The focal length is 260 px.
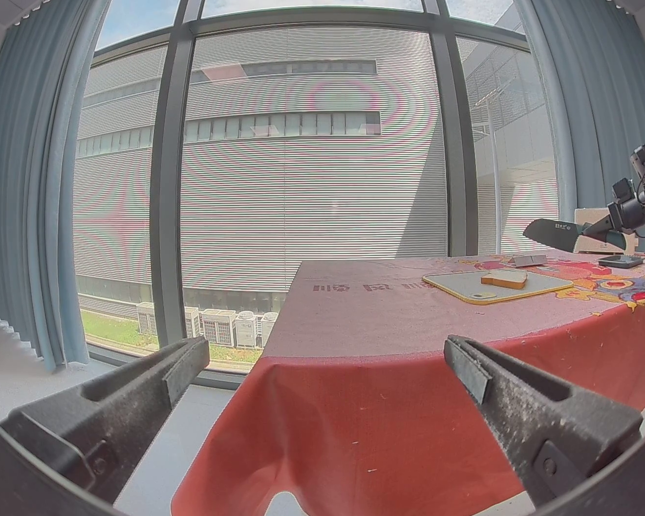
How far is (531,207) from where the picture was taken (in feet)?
3.80

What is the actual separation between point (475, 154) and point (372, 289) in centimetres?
110.7

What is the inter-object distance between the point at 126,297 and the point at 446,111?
6.539 feet

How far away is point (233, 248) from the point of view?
1225 millimetres

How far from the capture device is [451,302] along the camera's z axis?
1.206 feet

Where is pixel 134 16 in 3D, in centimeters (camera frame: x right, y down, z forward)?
(-117.5, -143.0, 89.1)

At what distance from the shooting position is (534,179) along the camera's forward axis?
3.697ft

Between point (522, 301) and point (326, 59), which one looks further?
point (326, 59)

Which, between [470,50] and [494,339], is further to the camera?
[470,50]

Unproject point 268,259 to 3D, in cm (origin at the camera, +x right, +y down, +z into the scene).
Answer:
(-26.4, 0.9, 123.3)

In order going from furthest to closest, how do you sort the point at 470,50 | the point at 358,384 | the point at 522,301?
the point at 470,50 → the point at 522,301 → the point at 358,384

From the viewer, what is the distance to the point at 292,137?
44.44 inches

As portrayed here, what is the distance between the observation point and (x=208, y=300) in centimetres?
127.0

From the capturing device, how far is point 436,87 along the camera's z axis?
1088 millimetres

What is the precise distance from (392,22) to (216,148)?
1.16 m

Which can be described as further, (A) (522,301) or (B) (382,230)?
(B) (382,230)

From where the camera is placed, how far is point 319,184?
117.0cm

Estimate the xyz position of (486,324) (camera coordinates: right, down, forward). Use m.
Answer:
(0.196, 0.085, 0.277)

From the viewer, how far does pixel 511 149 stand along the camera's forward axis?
3.637 feet

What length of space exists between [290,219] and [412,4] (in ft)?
4.77

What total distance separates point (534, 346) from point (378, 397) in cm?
17.5

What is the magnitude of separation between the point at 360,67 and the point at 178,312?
1.57 m

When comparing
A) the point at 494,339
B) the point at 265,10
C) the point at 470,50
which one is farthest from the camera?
the point at 470,50
